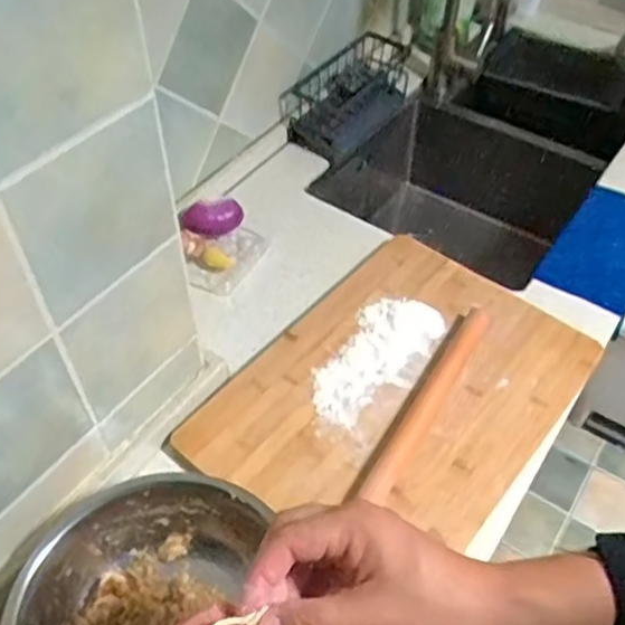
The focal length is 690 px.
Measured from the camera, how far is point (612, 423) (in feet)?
5.39

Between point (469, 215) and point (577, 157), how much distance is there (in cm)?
22.2

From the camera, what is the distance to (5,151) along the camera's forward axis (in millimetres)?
444

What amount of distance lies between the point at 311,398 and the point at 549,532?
3.222 ft

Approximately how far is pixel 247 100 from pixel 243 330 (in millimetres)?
385

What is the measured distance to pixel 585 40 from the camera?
141.2 centimetres

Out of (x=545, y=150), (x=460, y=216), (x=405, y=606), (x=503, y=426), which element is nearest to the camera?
(x=405, y=606)

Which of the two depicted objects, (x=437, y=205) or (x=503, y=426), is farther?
(x=437, y=205)

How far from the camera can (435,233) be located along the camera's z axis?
136.0cm

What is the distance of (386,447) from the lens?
2.492 feet

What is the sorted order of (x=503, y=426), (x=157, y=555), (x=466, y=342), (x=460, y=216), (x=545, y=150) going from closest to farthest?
(x=157, y=555) → (x=503, y=426) → (x=466, y=342) → (x=545, y=150) → (x=460, y=216)

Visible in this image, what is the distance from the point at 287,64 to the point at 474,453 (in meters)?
0.67

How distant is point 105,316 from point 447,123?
887 mm

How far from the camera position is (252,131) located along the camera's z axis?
109.7cm

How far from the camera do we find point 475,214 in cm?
130.8

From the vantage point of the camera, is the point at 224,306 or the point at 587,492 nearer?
the point at 224,306

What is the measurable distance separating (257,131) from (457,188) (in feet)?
1.59

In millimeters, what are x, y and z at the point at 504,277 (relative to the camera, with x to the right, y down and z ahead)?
(374, -67, 1335)

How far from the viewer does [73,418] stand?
0.65 meters

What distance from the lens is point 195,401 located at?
78.7 cm

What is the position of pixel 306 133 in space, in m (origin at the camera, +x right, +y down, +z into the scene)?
(-0.010, -0.306, 1.170)

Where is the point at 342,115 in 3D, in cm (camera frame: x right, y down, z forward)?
(5.3, -34.5, 119.8)
